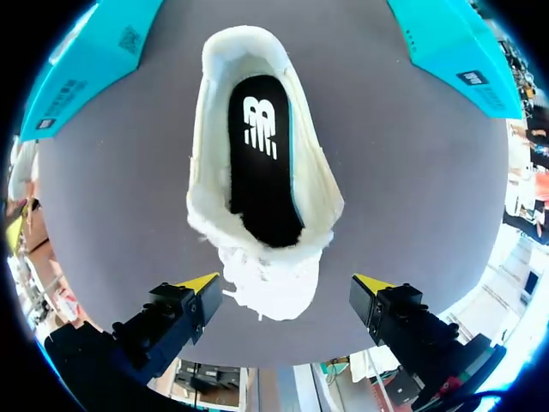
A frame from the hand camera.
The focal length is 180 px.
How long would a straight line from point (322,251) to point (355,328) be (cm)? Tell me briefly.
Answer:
~22.9 cm
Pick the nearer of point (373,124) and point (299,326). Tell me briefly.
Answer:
point (373,124)
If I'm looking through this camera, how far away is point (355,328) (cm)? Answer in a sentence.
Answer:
I'd estimate 30.5 cm.
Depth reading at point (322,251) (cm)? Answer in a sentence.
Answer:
I'd estimate 23.4 cm.
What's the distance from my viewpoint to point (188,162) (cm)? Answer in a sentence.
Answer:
The camera is 18.2 cm from point (188,162).
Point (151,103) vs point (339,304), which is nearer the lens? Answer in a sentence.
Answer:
Point (151,103) is in front.
